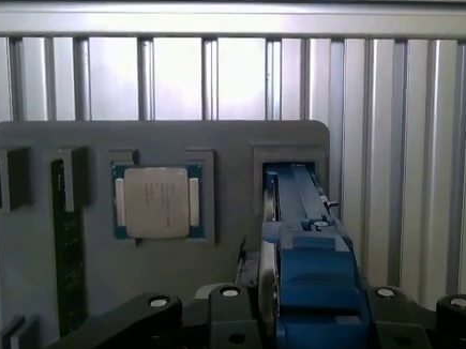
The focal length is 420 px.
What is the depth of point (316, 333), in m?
0.09
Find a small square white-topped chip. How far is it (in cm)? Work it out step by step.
Position in the image: (156, 191)
Endpoints: (156, 168), (156, 238)
Size in the image = 238 - 168 = 70 px
Real size: about 4.1 cm
Depth = focal length * real size / size in the image = 420 * 4.1 / 70 = 24.6 cm
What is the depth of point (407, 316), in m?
0.09
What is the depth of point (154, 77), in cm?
25.8
